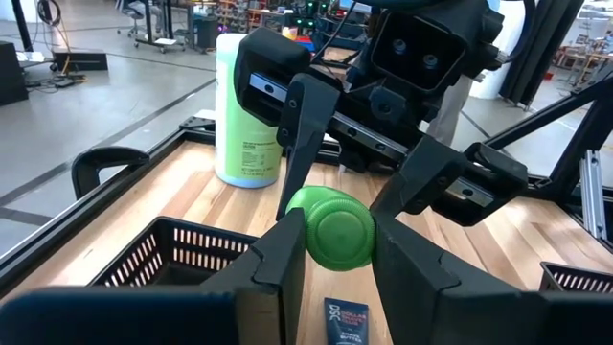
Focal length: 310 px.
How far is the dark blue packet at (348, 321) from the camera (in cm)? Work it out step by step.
Actual span ≈ 4.0 cm
Edges: (326, 321), (367, 321)
Span in pixels = 367 - 326 = 41 px
Depth = focal length · actual span / span in pixels = 310 · 4.0 / 41 = 30.2 cm
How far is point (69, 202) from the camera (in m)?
1.691
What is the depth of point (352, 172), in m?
0.585
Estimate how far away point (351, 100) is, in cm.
19.4
